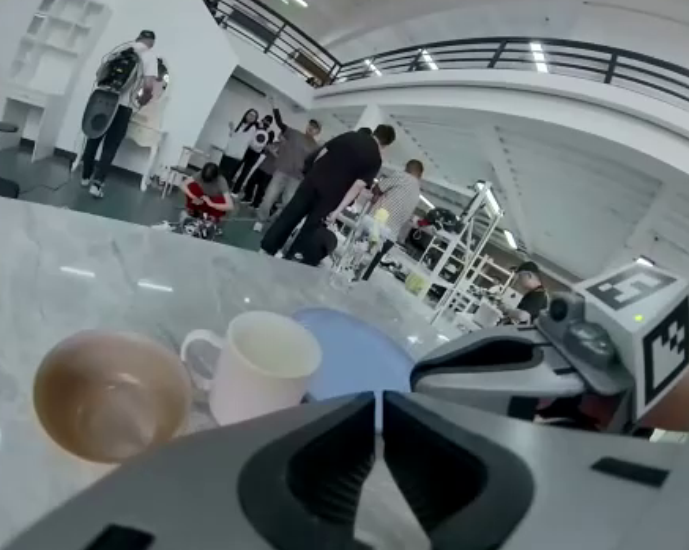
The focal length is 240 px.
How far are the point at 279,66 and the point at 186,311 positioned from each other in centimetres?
527.7

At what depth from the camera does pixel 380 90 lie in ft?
9.19

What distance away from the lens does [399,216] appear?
2010 millimetres

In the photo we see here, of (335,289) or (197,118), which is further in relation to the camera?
(197,118)

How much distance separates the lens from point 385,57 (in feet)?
10.59

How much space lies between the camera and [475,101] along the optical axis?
1744mm

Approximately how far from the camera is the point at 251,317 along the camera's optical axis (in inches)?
8.09

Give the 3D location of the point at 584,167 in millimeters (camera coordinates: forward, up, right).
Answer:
(1626, 1160, 2463)

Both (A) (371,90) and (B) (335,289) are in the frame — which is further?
(A) (371,90)

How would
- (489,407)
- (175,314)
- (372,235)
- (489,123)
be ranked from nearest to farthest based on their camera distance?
(489,407), (175,314), (372,235), (489,123)

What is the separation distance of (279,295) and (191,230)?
6.995 feet

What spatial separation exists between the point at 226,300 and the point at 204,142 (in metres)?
5.34

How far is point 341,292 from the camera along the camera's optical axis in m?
0.63

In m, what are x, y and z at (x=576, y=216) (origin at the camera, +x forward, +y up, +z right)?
(2.388, 0.856, 3.241)

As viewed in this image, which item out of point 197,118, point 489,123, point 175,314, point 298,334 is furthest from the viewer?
point 197,118

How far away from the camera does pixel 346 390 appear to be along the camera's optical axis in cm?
30.7

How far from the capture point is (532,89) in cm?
130.3

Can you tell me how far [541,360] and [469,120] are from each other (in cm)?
272.8

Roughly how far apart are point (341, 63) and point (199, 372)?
5.92m

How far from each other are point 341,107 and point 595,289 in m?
4.50

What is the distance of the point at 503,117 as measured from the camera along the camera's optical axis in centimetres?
158.4

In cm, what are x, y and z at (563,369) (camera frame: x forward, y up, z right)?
(10.1, -5.8, 12.9)

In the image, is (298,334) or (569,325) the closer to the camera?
(569,325)
